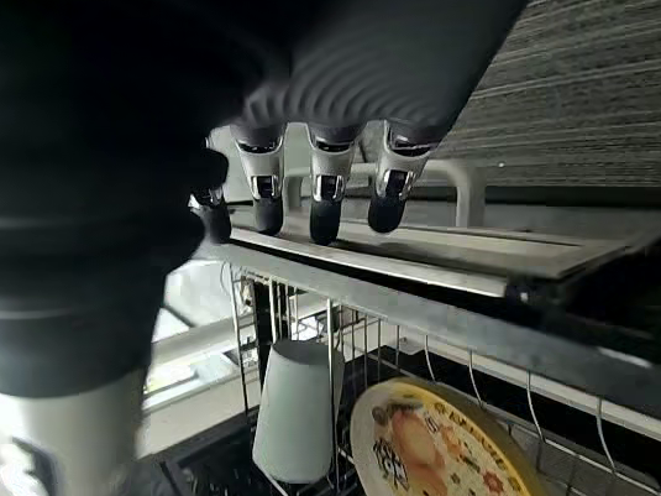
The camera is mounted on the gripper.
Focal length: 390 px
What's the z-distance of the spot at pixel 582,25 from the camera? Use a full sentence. From the lens, the spot at pixel 582,25 is about 64.6 cm away.
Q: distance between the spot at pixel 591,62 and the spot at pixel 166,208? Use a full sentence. The distance of the spot at pixel 591,62 from the spot at pixel 166,208 is about 75.8 cm.
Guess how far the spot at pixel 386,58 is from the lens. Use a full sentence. Seen from the camera, the spot at pixel 386,58 lies at a depth of 7.1 cm.
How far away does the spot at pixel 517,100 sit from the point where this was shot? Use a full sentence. The image puts the spot at pixel 517,100 at a depth of 73.2 cm.
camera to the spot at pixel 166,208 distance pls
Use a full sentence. The spot at pixel 166,208 has a depth from the camera of 6.3 cm.
